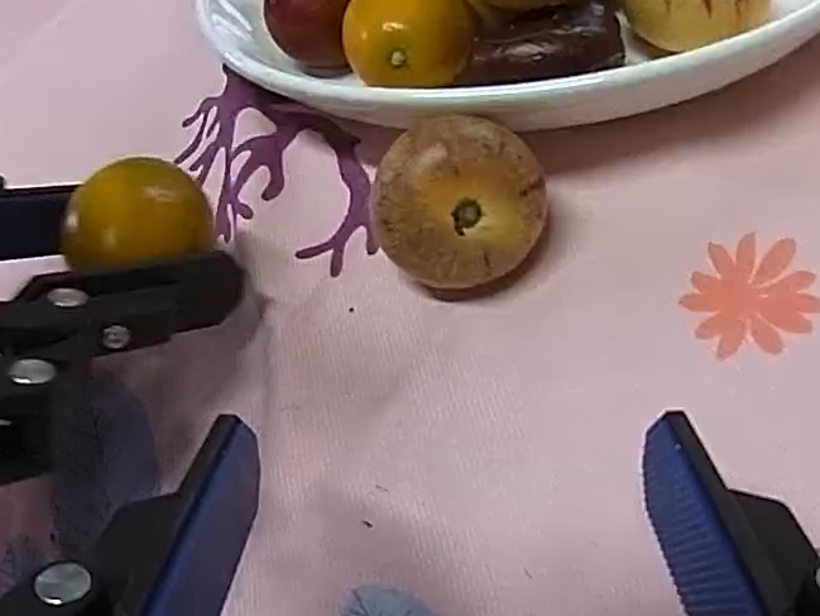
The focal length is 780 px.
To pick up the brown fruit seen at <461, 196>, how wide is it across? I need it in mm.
41 mm
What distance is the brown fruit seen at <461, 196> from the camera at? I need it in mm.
175 mm
